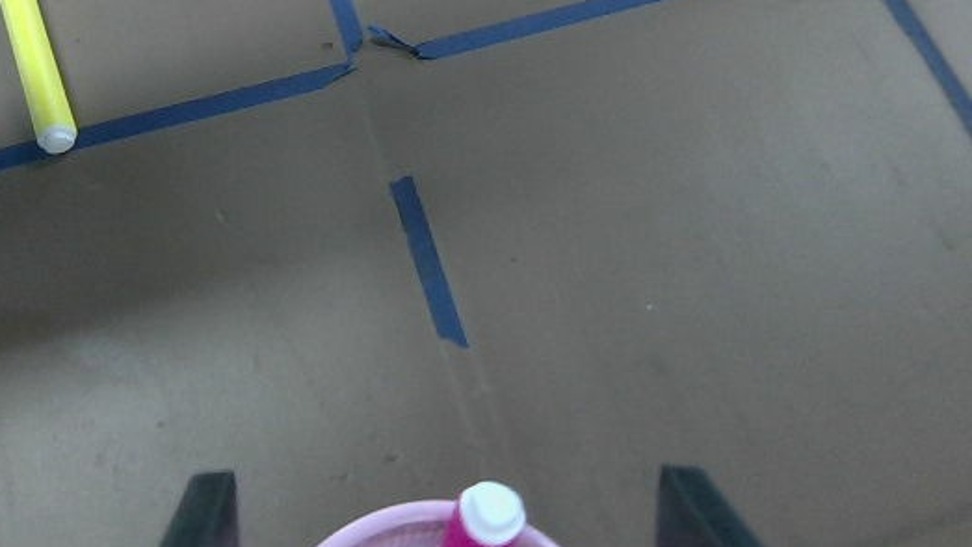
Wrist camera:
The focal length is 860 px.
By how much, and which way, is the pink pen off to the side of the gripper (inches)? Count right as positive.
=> +0.5
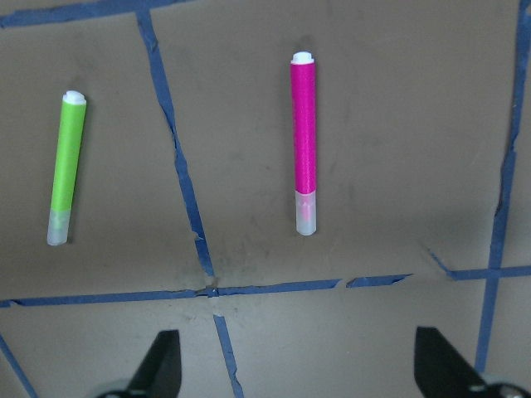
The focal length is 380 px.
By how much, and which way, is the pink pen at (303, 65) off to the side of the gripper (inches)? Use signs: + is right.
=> +0.4
